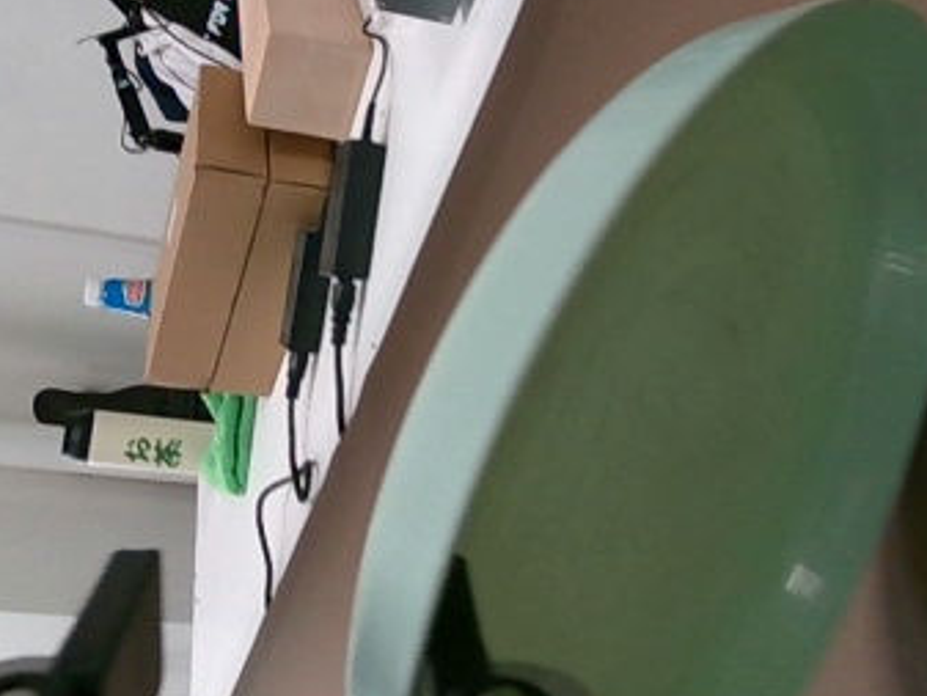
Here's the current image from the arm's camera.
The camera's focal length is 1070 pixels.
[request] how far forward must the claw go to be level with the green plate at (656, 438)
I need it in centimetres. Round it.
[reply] 3
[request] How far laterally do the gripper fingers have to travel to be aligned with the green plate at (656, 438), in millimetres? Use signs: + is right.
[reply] 66
